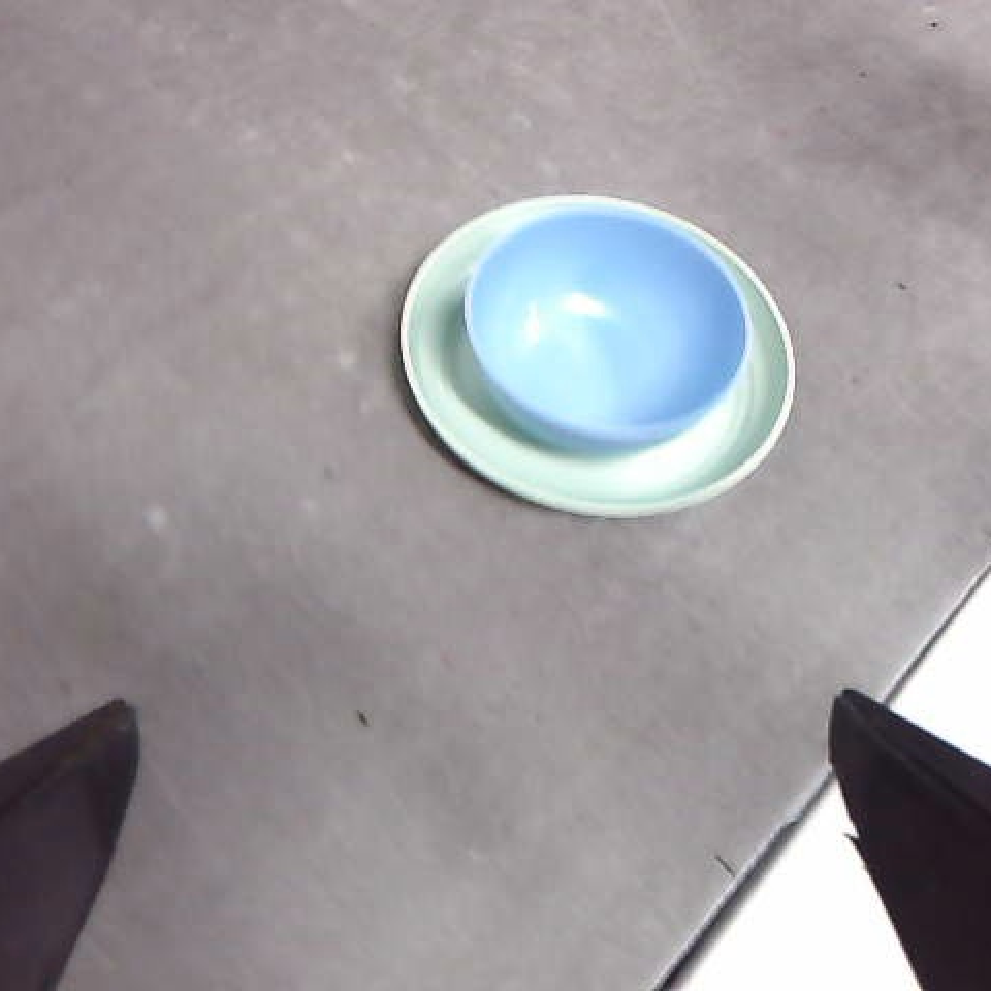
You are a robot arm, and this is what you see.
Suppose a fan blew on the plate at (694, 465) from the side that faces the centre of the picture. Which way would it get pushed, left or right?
Right.

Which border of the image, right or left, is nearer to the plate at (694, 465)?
Right.

